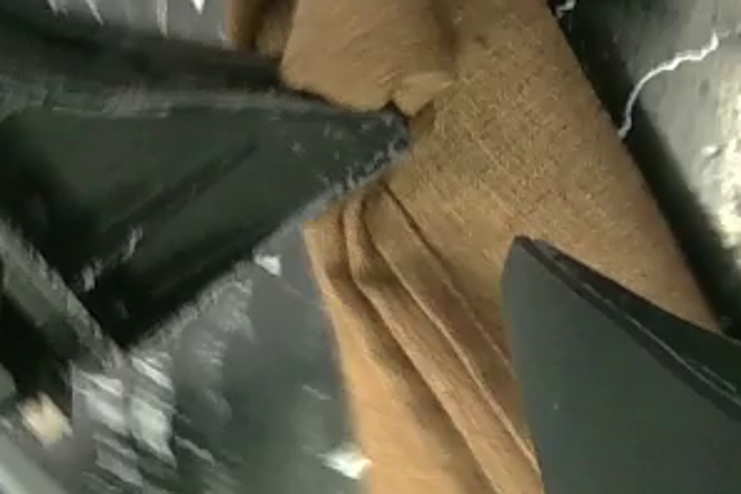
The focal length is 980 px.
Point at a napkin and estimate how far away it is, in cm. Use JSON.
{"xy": [455, 145], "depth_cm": 21.5}
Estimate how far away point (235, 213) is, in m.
0.206
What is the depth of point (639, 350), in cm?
9.5
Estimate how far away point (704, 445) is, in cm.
8.1
